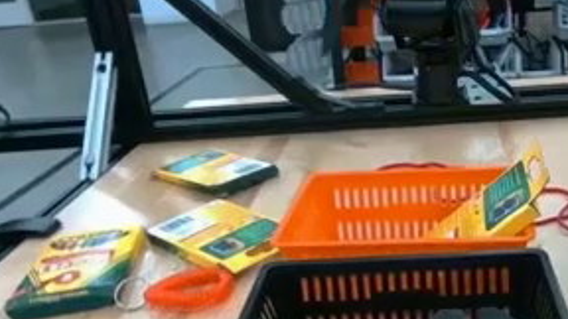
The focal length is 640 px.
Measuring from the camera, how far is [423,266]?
340 mm

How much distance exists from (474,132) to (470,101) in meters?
0.047

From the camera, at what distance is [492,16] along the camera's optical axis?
246.7cm

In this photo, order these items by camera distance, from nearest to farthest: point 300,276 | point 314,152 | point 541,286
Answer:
point 541,286
point 300,276
point 314,152

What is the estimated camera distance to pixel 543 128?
67.8 cm

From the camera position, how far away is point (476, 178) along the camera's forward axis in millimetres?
438

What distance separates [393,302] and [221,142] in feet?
1.520

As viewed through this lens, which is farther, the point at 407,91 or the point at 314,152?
the point at 407,91

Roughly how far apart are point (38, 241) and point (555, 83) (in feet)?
2.000

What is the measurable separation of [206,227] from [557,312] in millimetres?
317

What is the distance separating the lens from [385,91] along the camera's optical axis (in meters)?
0.817

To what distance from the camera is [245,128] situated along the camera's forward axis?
0.792 metres

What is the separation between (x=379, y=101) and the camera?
2.536 ft

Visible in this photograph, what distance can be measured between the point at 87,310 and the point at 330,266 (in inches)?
7.61

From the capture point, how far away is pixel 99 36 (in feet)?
2.548

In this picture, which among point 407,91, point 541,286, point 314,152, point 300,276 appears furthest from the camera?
point 407,91

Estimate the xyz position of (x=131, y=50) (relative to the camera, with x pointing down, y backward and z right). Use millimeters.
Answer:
(-121, -788, -167)

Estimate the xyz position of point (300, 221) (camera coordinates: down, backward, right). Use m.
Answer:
(0.041, -0.424, 0.012)

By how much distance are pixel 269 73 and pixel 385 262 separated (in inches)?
17.79

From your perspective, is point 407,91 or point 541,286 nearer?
point 541,286

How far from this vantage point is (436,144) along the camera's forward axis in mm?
676

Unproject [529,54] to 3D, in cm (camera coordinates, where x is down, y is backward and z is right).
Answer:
(-42.2, -245.6, 97.2)
